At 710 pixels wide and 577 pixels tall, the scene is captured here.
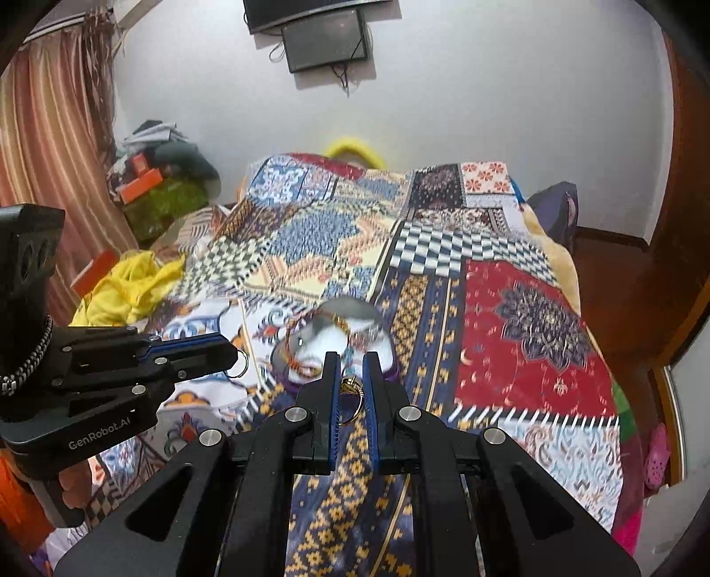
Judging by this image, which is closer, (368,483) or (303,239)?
(368,483)

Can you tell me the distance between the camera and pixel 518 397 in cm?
16.1

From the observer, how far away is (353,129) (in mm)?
1218

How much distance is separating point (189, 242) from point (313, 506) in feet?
3.486

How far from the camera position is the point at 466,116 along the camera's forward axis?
102.2 centimetres

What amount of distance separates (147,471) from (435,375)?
248 mm

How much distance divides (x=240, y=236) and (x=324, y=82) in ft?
3.503

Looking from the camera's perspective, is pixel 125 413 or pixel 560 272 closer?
pixel 125 413

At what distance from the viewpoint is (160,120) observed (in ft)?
4.190

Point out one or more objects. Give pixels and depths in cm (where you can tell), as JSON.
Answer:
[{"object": "gold ring", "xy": [352, 391]}, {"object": "wall screen", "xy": [326, 37]}, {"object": "bedspread", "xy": [510, 320], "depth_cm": 21.7}, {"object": "purple heart-shaped tin", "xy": [391, 350], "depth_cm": 19.6}]

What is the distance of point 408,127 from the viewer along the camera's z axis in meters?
1.143

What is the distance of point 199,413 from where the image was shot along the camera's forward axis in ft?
0.626

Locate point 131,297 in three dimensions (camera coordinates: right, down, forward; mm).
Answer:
(-530, 9, 525)

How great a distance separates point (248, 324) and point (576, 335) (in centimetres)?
34.0

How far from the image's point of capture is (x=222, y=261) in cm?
43.3

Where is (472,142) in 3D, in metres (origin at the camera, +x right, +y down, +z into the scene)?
(0.623, -0.745, 1.099)

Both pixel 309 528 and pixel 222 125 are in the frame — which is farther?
pixel 222 125

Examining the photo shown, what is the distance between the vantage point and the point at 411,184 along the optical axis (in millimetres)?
695
